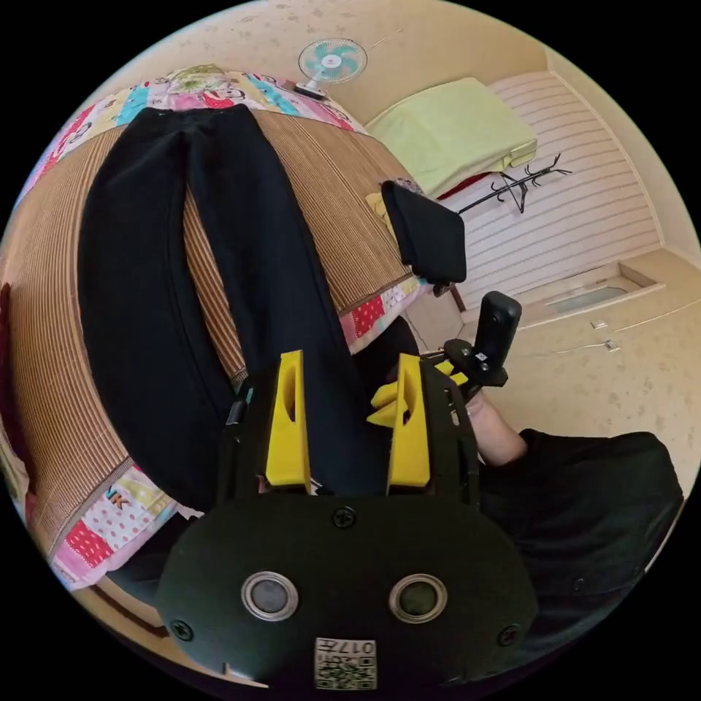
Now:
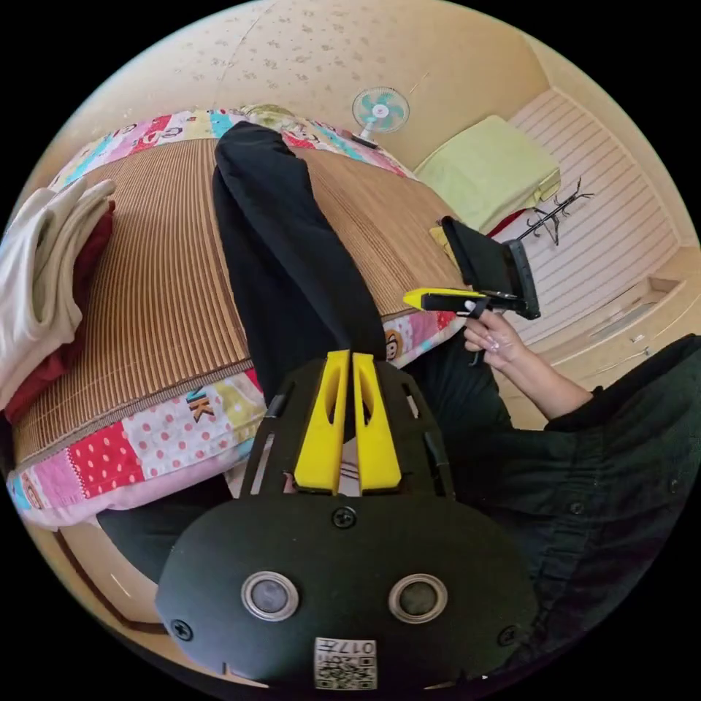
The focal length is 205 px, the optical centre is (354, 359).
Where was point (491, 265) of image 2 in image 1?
[436, 242]
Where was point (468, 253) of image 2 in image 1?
[409, 228]
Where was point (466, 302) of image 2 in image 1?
moved
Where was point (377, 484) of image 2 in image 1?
on the gripper
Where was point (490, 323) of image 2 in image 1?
moved
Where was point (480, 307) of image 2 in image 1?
moved
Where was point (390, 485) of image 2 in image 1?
on the gripper
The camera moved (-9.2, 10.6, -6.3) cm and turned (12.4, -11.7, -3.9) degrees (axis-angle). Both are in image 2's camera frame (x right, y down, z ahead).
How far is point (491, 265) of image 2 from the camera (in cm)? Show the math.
In image 1: (436, 242)
Lens distortion: too large to triangulate
Depth by eye ≈ 56.2 cm
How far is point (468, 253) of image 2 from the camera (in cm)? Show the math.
In image 1: (409, 228)
Lens distortion: too large to triangulate
Depth by eye ≈ 55.6 cm
